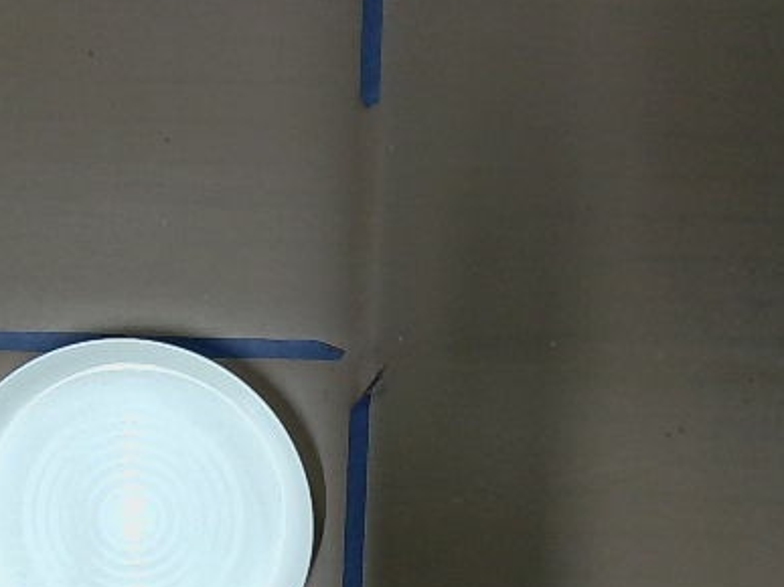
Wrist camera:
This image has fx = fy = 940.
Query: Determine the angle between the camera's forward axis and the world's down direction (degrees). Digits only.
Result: 3
